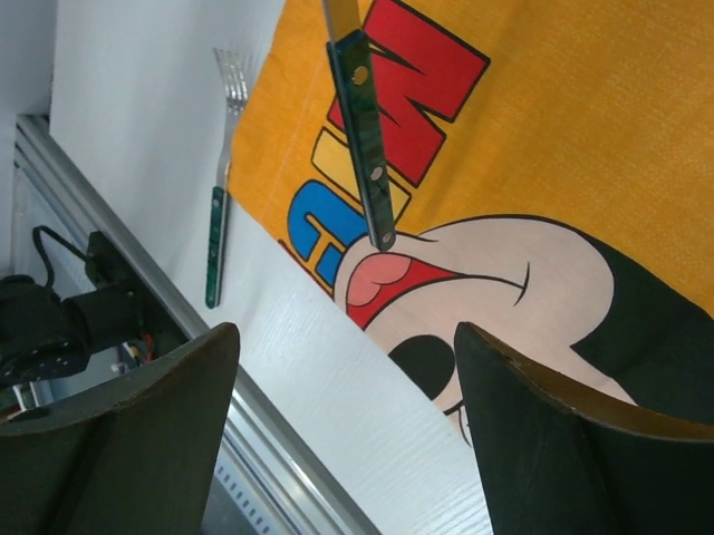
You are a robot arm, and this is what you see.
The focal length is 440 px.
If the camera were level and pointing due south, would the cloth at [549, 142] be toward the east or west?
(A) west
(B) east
A
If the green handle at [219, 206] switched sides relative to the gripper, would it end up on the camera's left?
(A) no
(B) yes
A
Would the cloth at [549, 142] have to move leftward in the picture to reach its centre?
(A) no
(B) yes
B
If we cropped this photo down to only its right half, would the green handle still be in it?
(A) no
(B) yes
A
